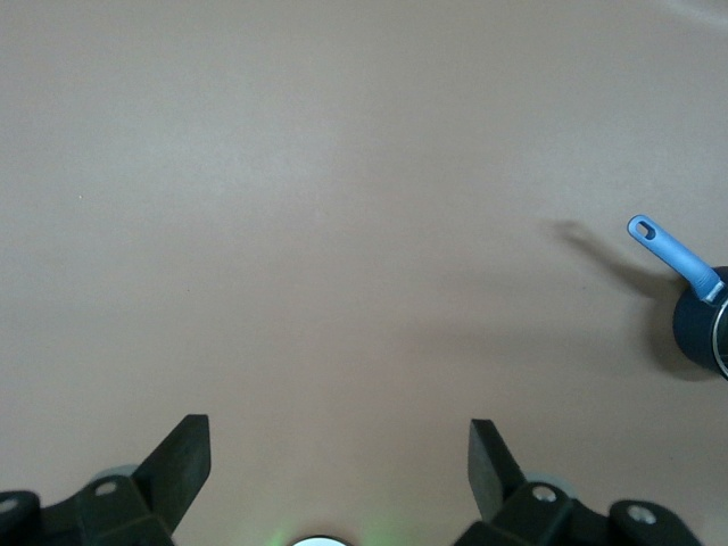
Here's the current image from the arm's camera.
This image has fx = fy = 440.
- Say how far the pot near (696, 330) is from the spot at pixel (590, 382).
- roughly 160 millimetres
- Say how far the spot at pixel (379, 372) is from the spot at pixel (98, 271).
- roughly 449 millimetres
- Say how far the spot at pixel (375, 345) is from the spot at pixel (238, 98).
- roughly 409 millimetres
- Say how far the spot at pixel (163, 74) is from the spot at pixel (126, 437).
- roughly 553 millimetres
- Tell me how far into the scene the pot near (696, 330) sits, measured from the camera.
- roughly 608 millimetres
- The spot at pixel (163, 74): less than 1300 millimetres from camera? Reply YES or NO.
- YES
